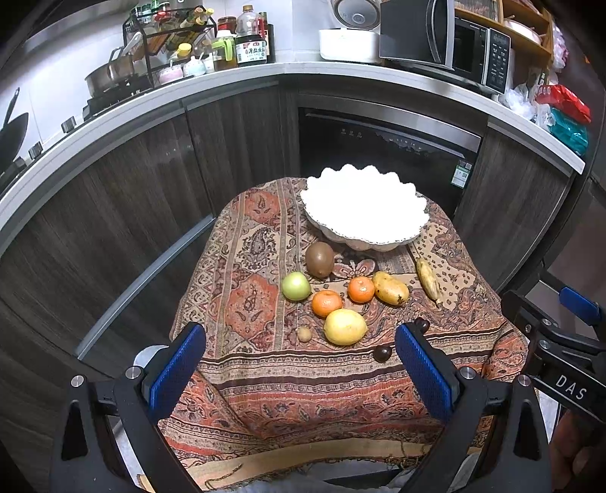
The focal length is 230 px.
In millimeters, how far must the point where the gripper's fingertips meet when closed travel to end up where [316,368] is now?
223

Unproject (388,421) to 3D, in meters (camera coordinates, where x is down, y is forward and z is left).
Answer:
(0.249, 0.271, -0.135)

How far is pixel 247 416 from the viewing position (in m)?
0.263

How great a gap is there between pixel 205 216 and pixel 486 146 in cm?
83.1

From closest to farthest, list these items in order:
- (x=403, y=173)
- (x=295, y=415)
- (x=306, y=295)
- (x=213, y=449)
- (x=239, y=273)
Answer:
(x=213, y=449) < (x=295, y=415) < (x=306, y=295) < (x=239, y=273) < (x=403, y=173)

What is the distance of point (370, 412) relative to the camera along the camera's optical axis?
0.274 meters

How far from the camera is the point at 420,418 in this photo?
257mm

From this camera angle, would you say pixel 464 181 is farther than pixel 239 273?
Yes

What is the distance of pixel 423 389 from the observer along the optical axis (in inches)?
2.94

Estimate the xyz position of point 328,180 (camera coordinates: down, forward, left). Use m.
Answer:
(-0.191, 0.558, -0.070)

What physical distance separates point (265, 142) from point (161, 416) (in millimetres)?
788

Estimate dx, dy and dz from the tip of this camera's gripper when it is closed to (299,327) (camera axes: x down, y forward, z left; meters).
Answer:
(0.076, 0.229, 0.001)

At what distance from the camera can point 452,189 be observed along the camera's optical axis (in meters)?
0.581

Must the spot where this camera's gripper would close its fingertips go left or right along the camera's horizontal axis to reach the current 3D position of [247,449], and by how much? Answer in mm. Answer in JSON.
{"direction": "left", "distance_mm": 67}

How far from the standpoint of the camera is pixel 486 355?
0.941ft

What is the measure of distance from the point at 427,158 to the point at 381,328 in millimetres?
521

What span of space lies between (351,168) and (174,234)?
501 millimetres

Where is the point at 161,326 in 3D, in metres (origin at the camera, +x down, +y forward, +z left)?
(0.216, 0.617, 0.433)

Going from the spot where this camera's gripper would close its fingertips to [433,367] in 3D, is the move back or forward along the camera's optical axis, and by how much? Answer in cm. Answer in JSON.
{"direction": "back", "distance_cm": 5.9}

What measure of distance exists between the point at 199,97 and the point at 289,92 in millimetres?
355

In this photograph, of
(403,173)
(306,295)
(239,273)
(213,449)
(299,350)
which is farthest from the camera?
(403,173)

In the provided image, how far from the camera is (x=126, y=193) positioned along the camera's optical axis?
1.265ft

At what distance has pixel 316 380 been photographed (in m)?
0.301

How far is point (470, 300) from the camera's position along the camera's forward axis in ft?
1.204

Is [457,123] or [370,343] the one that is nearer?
[370,343]

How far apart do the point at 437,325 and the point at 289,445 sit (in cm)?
30.8

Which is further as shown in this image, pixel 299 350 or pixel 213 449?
pixel 299 350
